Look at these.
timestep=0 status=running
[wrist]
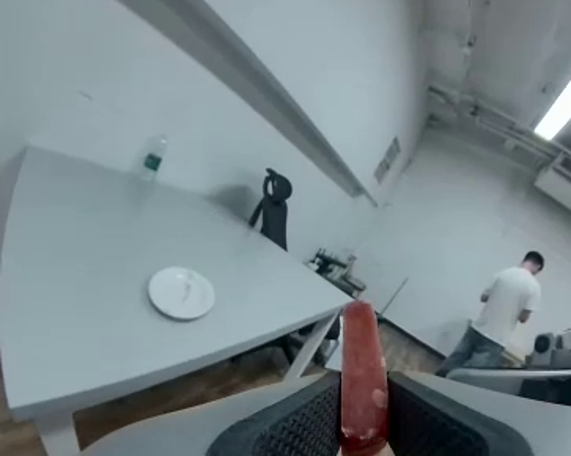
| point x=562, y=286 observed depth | 171 cm |
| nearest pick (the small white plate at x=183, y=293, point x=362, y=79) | the small white plate at x=183, y=293 |
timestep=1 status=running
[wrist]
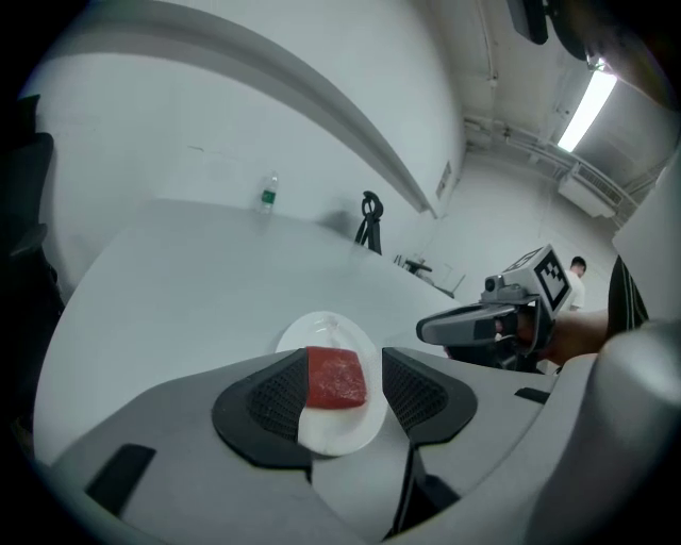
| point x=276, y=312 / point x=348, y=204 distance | 120 cm |
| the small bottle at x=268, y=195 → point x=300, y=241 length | 40 cm |
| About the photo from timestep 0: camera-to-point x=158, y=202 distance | 91 cm |
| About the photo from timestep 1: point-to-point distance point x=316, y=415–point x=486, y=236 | 337 cm |
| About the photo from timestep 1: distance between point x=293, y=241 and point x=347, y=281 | 25 cm |
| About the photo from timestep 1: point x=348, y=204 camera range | 124 cm |
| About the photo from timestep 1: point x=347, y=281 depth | 39 cm |
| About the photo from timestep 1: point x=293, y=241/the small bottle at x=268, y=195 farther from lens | the small bottle at x=268, y=195 |
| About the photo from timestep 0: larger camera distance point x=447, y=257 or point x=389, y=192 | point x=389, y=192 |
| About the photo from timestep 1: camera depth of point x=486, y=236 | 221 cm |
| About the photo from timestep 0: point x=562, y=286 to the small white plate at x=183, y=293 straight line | 403 cm |
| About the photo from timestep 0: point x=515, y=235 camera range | 224 cm |
